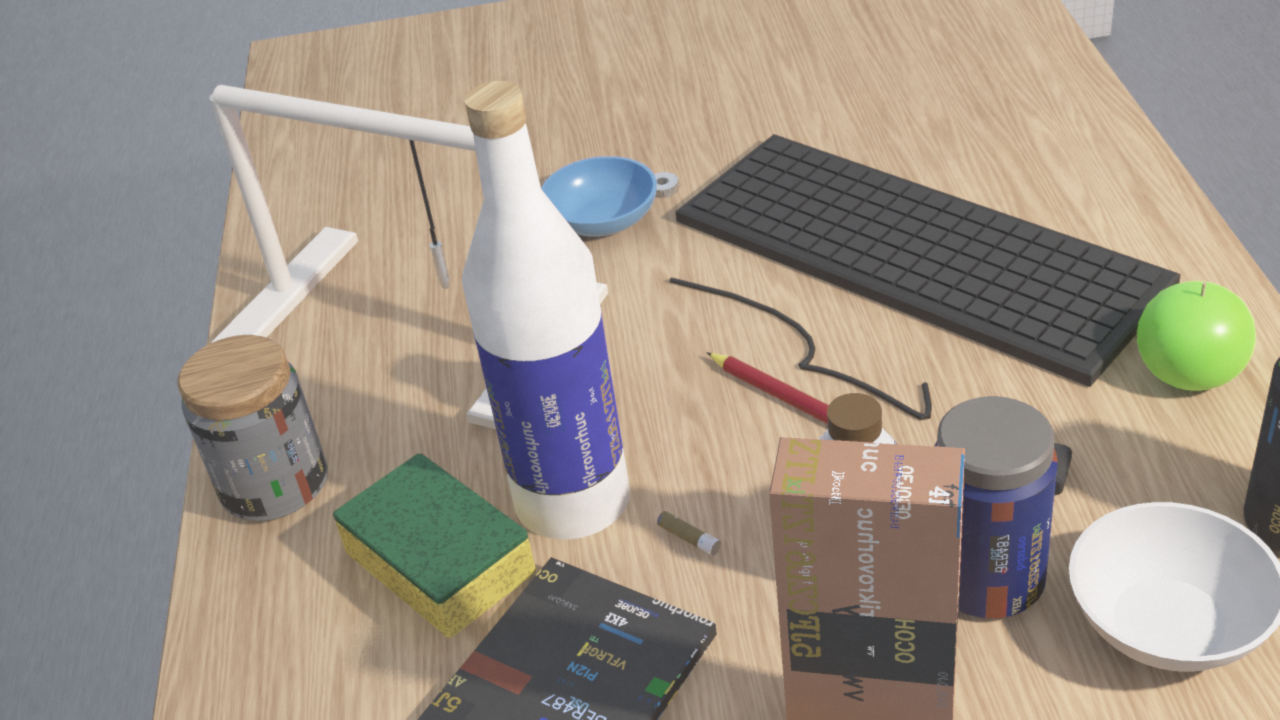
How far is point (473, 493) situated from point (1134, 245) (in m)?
0.53

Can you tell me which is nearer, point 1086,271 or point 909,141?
point 1086,271

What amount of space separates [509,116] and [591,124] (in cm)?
55.3

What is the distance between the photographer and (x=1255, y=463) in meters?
0.88

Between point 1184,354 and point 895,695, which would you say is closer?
point 895,695

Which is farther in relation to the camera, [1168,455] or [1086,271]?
[1086,271]

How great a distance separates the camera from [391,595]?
942mm

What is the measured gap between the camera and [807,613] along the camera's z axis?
0.74 m

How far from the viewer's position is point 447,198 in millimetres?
1272

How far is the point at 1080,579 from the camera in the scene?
2.807ft

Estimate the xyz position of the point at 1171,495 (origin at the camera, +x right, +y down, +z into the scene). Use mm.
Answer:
(327, 83, 934)

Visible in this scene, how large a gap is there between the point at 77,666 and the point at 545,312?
44.98 inches

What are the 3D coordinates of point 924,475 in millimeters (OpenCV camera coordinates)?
(129, 52, 689)

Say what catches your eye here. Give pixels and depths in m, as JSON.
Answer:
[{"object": "box", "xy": [867, 577], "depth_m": 0.716}, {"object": "sponge", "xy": [435, 543], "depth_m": 0.919}]

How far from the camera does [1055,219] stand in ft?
3.80

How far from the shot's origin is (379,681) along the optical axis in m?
0.89

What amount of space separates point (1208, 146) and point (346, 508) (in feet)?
5.69

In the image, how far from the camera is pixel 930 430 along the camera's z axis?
3.281ft
